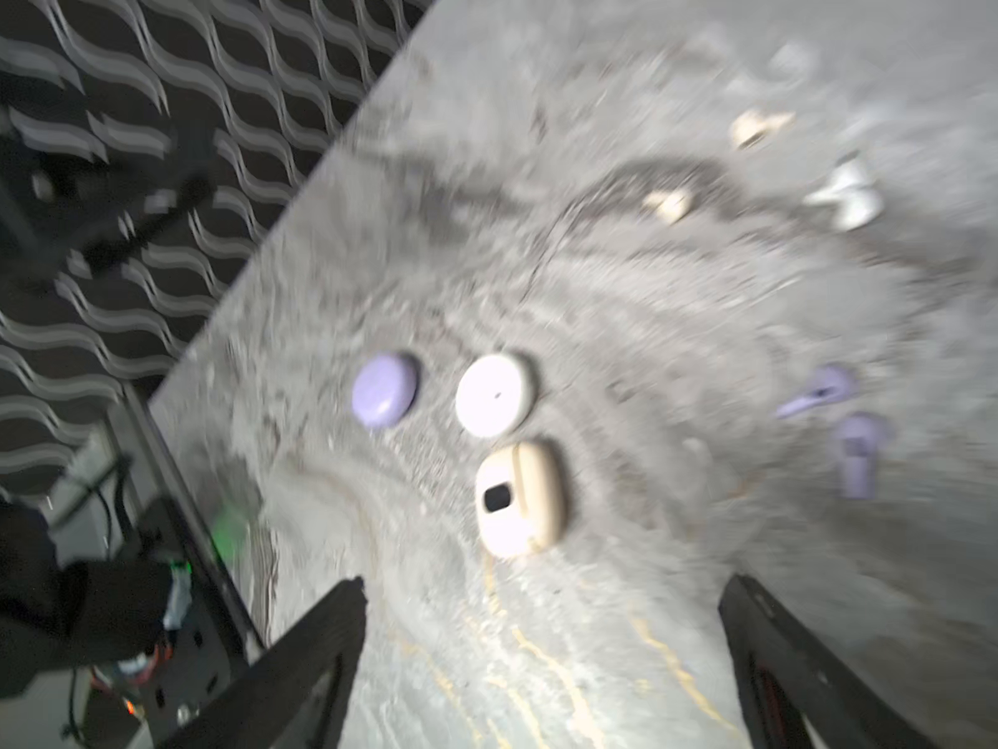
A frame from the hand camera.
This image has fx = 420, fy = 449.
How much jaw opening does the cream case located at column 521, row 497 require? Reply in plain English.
The estimated width of the cream case located at column 521, row 497 is 1.8 inches.
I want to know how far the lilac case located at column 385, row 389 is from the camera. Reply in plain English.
The lilac case located at column 385, row 389 lies at roughly 11.3 inches from the camera.
